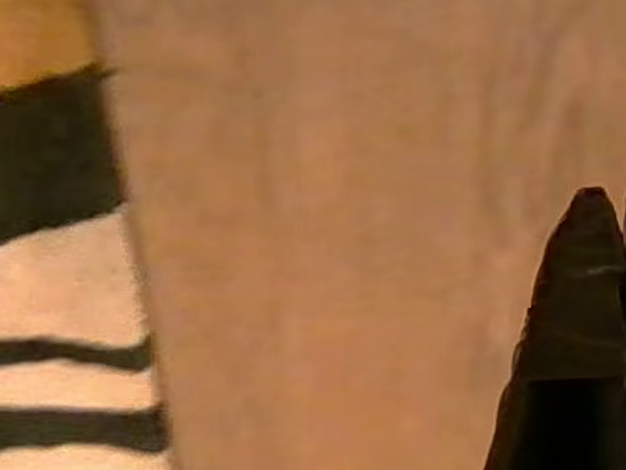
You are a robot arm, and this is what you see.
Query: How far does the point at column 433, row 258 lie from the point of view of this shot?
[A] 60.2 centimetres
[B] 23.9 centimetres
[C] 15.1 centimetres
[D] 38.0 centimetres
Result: A
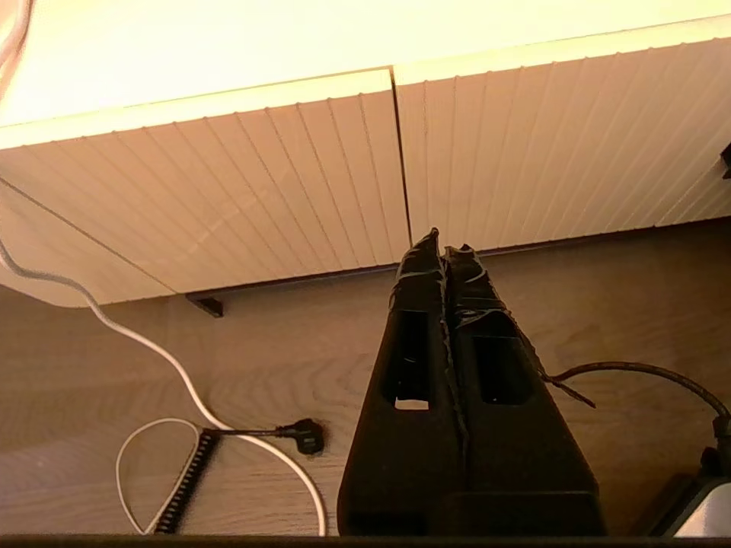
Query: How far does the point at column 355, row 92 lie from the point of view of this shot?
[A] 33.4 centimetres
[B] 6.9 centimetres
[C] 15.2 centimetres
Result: A
